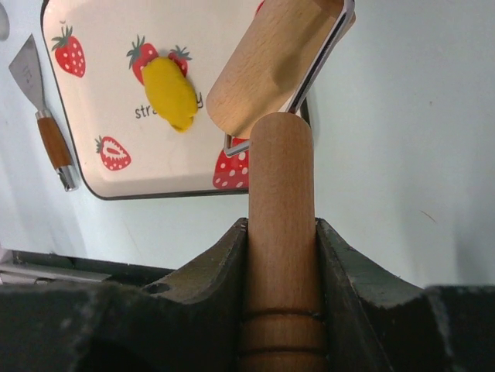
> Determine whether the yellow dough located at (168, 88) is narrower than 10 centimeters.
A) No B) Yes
B) Yes
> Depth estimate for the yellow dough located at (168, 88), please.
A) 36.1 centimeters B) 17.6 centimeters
A) 36.1 centimeters
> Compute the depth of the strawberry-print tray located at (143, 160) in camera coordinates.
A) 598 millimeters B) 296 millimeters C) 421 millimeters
C) 421 millimeters
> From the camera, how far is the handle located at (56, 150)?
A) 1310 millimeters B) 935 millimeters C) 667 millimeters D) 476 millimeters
D) 476 millimeters
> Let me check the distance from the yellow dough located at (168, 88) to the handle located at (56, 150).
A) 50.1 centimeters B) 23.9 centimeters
B) 23.9 centimeters
